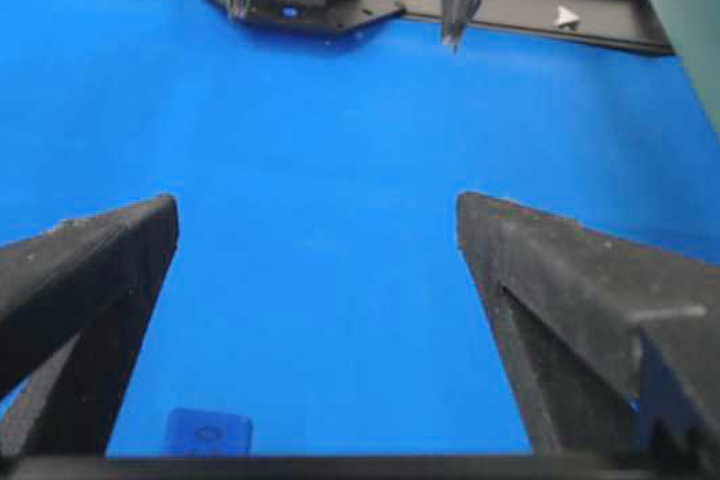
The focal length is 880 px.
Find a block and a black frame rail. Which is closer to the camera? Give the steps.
Block: at (207, 431), depth ≈ 42.5 cm
Black frame rail: at (580, 4), depth ≈ 85.0 cm
Comparison: 42.5 < 85.0
Closer to the camera: block
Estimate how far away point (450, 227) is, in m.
0.589
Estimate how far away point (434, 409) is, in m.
0.480
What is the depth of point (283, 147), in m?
0.628
